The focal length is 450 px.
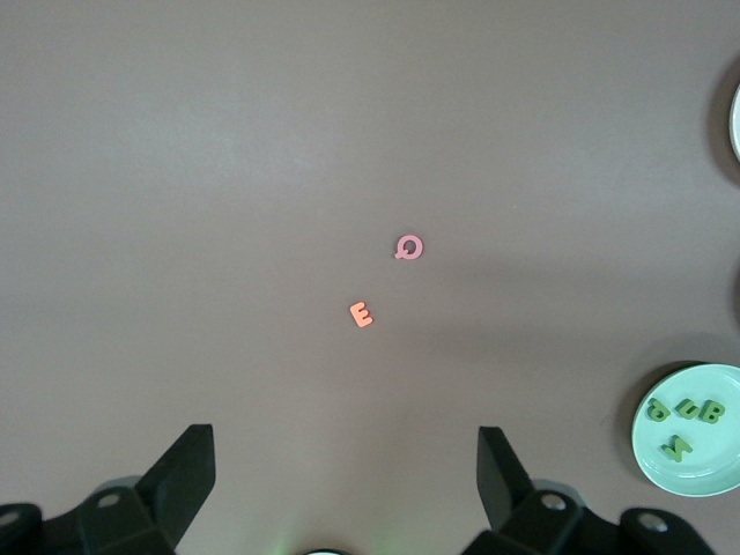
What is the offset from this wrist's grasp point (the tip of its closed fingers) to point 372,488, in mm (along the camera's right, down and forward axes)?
(9, 244, 499)

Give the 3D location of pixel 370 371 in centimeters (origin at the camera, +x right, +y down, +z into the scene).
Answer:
(-0.4, 12.6, 63.1)

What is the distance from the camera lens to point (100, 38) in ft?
1.82

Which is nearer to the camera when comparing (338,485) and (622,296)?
(622,296)

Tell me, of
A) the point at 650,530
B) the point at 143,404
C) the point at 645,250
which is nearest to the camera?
the point at 650,530

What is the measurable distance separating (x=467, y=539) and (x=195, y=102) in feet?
2.40

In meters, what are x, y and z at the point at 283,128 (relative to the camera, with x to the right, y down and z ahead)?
(-0.115, -0.197, 0.573)

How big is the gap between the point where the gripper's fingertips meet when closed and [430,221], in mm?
459

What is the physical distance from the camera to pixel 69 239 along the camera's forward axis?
60.2 cm

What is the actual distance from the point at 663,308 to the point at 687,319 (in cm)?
3.9

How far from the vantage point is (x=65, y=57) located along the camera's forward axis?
561 mm

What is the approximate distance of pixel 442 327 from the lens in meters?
0.62

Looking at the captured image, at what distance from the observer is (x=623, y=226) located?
1.935 feet

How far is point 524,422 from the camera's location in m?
0.64

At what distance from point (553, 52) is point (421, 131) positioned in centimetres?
18.8

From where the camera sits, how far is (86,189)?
590 millimetres

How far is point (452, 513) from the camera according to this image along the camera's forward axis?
670 millimetres

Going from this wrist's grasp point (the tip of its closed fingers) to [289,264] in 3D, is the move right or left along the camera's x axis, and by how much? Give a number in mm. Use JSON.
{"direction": "left", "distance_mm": 103}

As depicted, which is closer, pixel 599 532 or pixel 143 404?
pixel 599 532

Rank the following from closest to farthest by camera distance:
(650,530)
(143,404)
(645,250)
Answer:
(650,530) < (645,250) < (143,404)

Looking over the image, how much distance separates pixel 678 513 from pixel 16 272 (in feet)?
3.33

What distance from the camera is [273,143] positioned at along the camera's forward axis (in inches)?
22.70

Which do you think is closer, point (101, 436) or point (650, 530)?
point (650, 530)

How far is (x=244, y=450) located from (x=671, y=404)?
0.61m

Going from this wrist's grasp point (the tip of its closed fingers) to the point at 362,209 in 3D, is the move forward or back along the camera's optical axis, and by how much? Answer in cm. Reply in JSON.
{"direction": "forward", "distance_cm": 42.6}

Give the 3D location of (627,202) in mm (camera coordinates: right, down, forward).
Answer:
(333, -104, 585)
